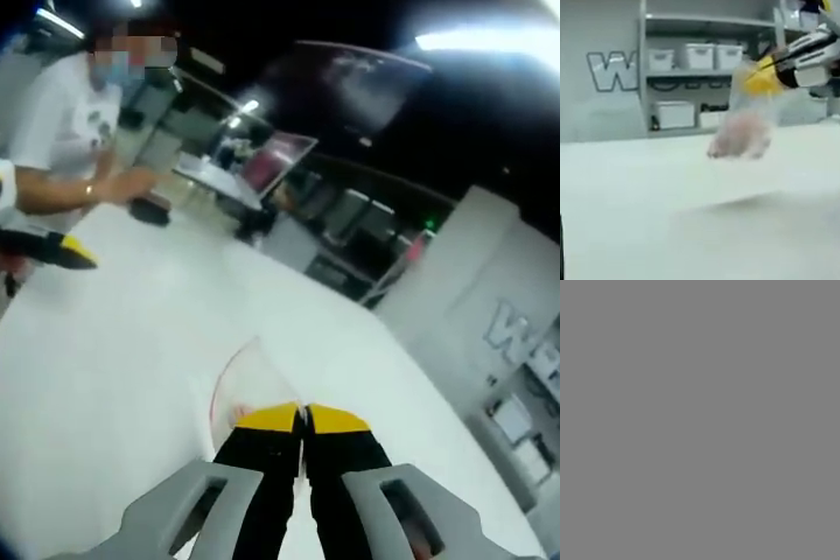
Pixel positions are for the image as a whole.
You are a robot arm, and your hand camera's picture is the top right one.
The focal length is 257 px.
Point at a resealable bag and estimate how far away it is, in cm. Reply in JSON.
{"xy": [743, 125], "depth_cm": 28.1}
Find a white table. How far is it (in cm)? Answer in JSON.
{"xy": [679, 215], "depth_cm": 25.2}
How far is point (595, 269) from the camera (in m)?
0.139
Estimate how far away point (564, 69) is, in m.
2.475
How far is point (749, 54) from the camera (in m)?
3.260
